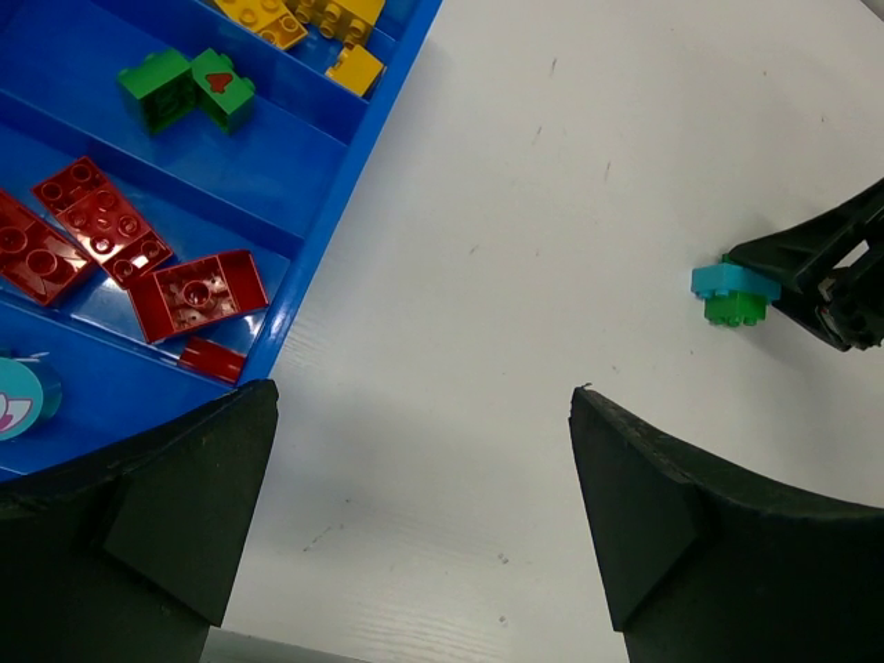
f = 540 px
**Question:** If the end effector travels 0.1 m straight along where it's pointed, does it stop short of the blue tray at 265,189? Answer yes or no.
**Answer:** Yes

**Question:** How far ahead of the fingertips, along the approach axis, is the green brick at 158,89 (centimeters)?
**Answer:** 17.5 cm

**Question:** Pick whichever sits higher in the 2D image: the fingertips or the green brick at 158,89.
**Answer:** The green brick at 158,89

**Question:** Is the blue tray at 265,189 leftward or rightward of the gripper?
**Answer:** Left

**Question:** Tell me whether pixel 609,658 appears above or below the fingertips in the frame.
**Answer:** Below

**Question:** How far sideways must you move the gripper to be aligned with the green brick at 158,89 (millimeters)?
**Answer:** Left by 133 mm

